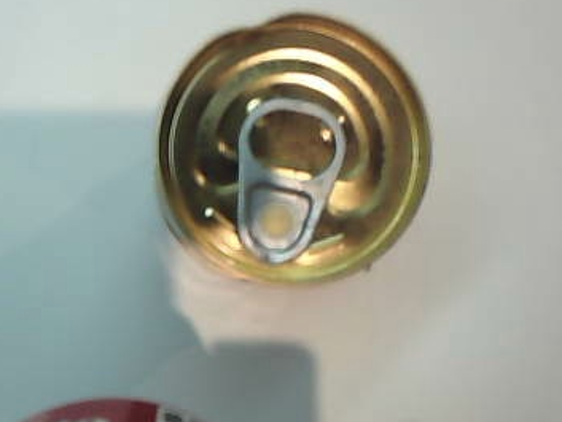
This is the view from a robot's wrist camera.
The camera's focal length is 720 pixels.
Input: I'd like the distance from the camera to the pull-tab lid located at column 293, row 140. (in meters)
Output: 0.141 meters
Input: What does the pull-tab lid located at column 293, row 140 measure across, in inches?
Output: 2.0 inches
